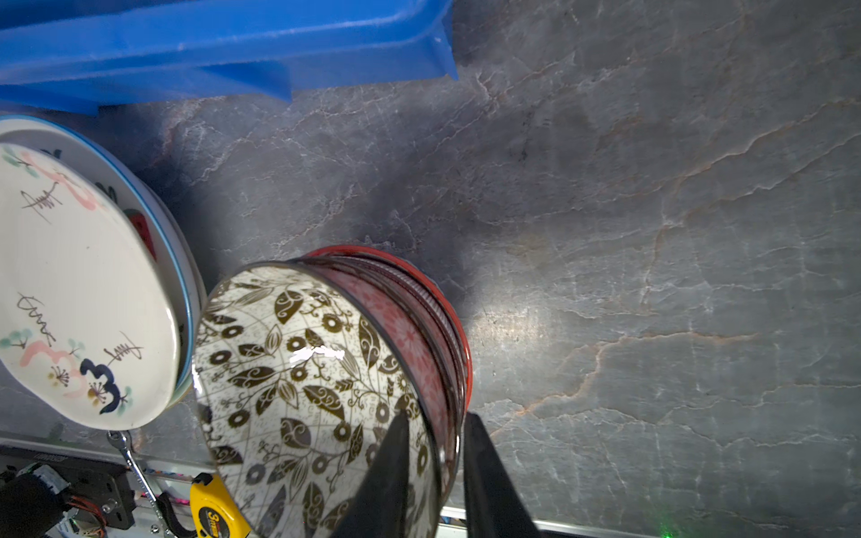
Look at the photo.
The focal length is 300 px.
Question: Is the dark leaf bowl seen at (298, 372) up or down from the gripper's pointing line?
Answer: down

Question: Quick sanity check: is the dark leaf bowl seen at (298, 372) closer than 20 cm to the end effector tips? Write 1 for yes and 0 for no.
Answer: 1

